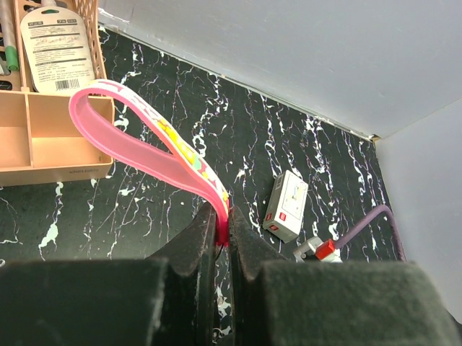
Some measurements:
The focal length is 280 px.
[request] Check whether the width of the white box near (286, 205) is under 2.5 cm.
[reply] No
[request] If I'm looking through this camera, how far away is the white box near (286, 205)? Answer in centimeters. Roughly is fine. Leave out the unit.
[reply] 47
